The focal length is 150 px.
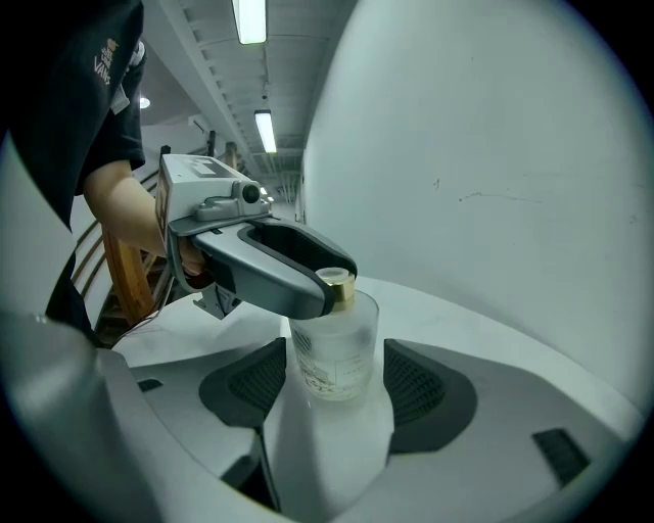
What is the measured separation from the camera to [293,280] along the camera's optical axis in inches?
2.99

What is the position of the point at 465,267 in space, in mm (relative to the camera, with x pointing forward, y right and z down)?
(235, 260, 11)

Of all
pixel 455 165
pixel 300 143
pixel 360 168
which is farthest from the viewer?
pixel 300 143

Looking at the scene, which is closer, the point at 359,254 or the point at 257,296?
the point at 257,296

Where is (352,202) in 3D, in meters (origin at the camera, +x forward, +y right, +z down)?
(0.763, 0.124, -0.305)

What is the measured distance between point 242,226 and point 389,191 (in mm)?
472

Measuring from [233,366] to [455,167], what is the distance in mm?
404

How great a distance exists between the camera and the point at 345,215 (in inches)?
34.52

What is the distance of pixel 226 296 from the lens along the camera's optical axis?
0.422 ft

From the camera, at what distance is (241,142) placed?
83.94 inches

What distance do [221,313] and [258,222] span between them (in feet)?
0.33

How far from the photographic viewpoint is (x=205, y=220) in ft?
0.32

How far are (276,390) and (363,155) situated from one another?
0.76m

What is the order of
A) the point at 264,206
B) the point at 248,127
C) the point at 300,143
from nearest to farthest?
the point at 264,206, the point at 248,127, the point at 300,143

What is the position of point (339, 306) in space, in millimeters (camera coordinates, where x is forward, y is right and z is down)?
(96, 7, 29)

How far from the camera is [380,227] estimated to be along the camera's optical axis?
0.54 meters

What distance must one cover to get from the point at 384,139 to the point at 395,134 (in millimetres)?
64

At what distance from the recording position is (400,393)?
6.5 cm

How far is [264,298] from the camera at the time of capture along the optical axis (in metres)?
0.08

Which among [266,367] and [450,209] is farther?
[450,209]

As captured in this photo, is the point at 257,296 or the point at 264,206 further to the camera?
the point at 264,206

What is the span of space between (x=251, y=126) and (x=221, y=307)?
3.14 metres

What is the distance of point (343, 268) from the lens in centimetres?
12.0
